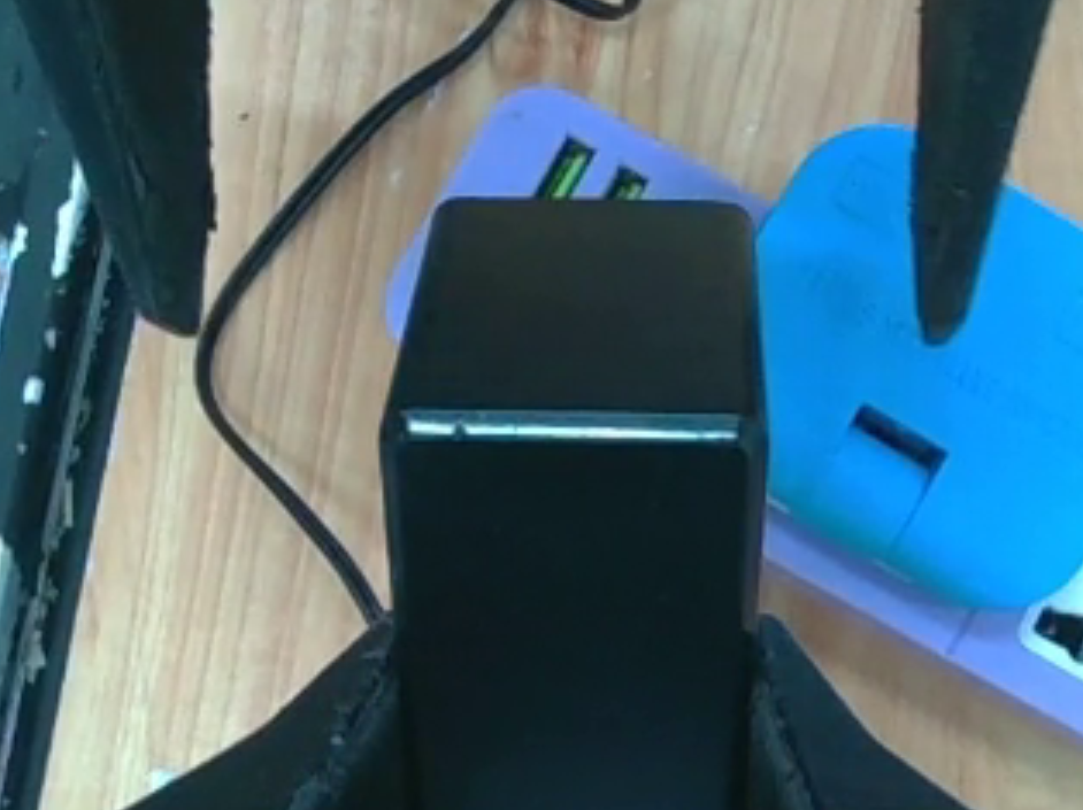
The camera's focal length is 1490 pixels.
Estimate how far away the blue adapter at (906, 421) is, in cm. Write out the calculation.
Actual span ~ 5.8 cm
Endpoints: (836, 541), (1035, 202)
Apparent span = sqrt((1035 - 836)**2 + (541 - 202)**2) = 393 px
Distance from the camera = focal length * actual span / apparent span = 1490 * 5.8 / 393 = 22.0 cm
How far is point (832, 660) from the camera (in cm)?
25.7
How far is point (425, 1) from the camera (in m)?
0.263
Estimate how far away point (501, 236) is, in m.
0.137
